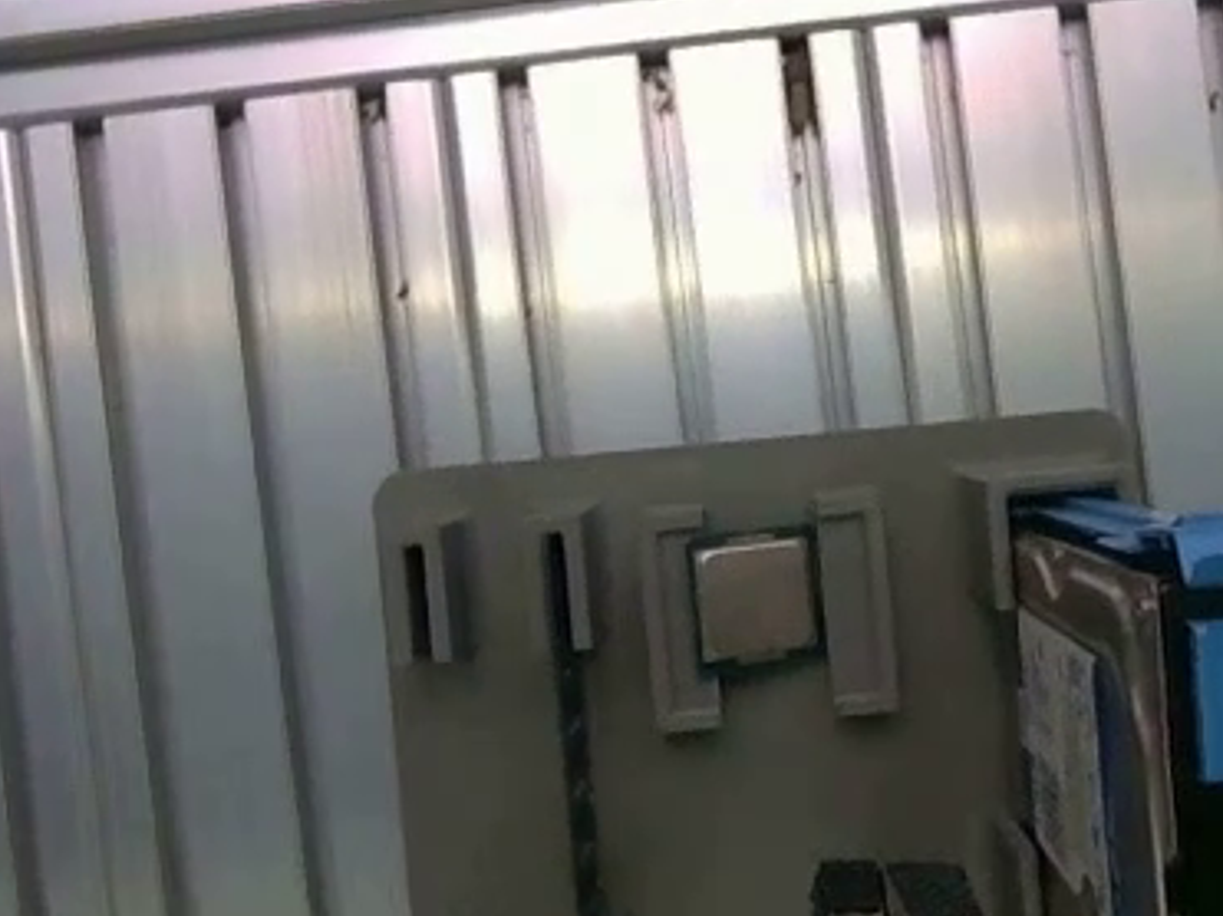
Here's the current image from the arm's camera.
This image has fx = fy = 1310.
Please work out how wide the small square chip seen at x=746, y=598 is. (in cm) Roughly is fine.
3 centimetres
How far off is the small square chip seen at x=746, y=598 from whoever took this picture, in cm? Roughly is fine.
35 centimetres
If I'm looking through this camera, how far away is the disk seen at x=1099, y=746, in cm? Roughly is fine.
26 centimetres
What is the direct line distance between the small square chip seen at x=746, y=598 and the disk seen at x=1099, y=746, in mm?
120 millimetres
